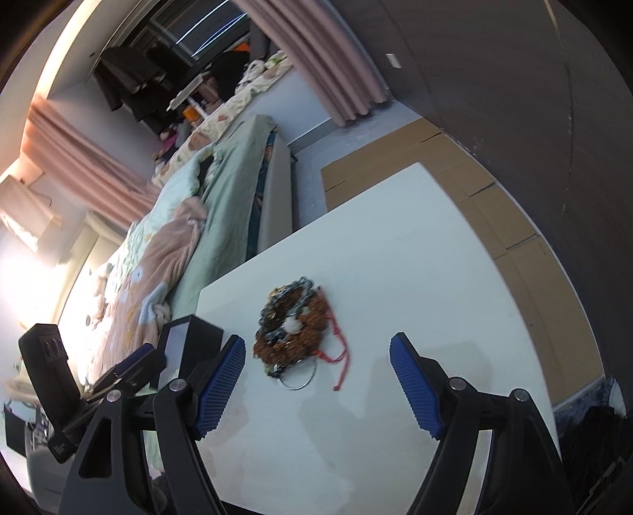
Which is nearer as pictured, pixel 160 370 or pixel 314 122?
pixel 160 370

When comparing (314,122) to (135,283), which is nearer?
(135,283)

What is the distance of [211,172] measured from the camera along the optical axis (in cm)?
89.8

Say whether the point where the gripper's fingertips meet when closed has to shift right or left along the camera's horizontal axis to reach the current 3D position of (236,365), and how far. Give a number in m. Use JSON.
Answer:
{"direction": "left", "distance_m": 0.037}

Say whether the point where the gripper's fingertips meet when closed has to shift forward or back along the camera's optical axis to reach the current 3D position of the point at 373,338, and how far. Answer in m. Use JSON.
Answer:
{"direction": "forward", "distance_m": 0.076}

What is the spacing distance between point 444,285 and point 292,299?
0.510ft

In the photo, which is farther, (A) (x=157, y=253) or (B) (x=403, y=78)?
(B) (x=403, y=78)

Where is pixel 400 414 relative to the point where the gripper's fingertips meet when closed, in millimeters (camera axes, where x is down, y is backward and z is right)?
(73, -27, 63)

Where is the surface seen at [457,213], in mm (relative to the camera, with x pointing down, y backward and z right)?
(-57, -208, 140)

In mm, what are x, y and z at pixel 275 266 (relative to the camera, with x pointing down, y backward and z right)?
(-8, -343, -58)

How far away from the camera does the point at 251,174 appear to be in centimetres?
88.1

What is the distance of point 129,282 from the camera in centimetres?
59.3

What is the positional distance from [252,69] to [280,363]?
1915mm

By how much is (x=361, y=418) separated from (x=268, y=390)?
114mm

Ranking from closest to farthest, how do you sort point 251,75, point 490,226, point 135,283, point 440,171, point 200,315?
point 200,315
point 135,283
point 490,226
point 440,171
point 251,75

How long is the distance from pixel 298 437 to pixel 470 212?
789 millimetres

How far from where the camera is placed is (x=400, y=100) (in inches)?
48.29

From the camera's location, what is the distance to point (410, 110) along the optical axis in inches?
45.86

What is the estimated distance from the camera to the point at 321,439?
17.9 cm

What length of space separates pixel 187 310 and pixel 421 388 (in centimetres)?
48.7

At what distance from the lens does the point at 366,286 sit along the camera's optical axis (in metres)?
0.238

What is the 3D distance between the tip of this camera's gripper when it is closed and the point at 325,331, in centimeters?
11.3

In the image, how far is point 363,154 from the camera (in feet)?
3.886

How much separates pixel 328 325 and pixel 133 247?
1.319 m

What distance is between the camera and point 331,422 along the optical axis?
18.4 cm

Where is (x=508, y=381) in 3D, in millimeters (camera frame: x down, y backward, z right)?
(77, -118, 134)

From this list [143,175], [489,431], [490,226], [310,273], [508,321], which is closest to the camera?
[489,431]
